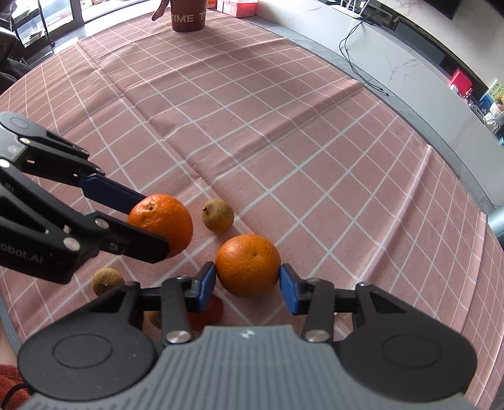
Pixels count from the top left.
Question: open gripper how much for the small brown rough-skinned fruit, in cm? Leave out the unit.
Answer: 2.7

